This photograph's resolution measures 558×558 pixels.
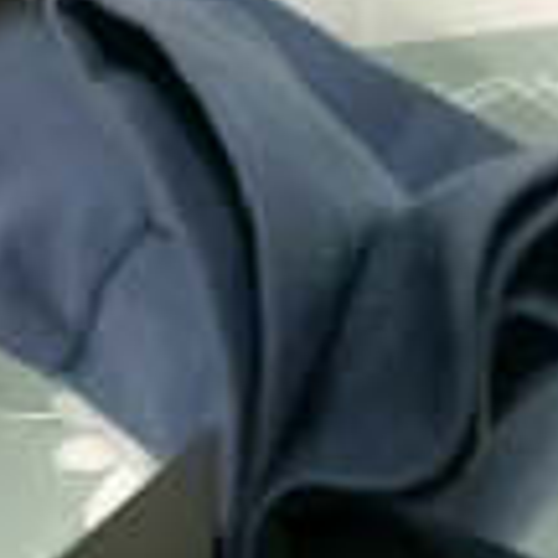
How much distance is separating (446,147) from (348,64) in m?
0.04

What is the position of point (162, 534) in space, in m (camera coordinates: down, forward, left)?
(0.032, 0.149, 0.015)

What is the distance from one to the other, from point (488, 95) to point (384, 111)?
34mm

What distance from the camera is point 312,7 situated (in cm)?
41.7

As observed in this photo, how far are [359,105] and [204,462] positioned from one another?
0.24m

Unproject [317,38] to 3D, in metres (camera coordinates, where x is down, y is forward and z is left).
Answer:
(-0.083, 0.406, -0.013)

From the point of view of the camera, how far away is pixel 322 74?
401mm

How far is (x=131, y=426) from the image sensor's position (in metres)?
0.44

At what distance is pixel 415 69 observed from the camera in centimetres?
40.2

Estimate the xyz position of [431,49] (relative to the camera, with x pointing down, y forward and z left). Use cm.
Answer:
(-7.8, 39.8, -5.1)

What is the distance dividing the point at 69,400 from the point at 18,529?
5.4 centimetres

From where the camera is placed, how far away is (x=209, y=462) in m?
0.18

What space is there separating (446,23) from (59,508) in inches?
9.15

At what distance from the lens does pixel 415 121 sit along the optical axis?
39.3 centimetres

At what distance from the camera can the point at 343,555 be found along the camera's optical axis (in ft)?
0.48

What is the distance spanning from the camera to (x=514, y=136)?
0.39 m

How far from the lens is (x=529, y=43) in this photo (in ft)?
1.26
